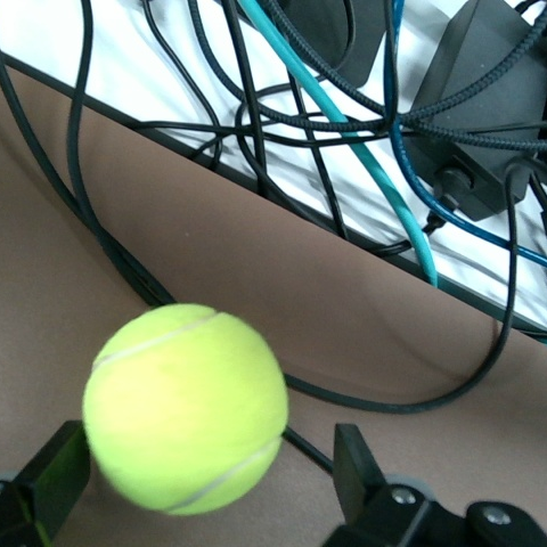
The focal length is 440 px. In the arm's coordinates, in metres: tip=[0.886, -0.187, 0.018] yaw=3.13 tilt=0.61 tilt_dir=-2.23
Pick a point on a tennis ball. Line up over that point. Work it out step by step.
Tennis ball: at (185, 403)
Spot straight below the gripper: (215, 435)
Offset right in the picture ≈ -0.022 m
Offset up in the picture ≈ 0.009 m
Picture right, in the arm's axes = (cos(yaw), sin(yaw)) = (cos(3.13), sin(3.13)) = (-1.000, 0.012)
Picture up, in the arm's axes = (-sin(yaw), cos(yaw)) = (-0.012, -1.000)
Move = offset right × picture right + offset up × picture up = -0.022 × (-1.000, 0.012) + 0.009 × (-0.012, -1.000) = (0.022, -0.009) m
New position = tip + move = (0.886, -0.187) + (0.022, -0.009) = (0.908, -0.196) m
Distance to move = √(0.022² + (-0.009)²) = 0.024 m
Lined up before moving (within 0.02 m)? 0.024 ≥ 0.02, so no
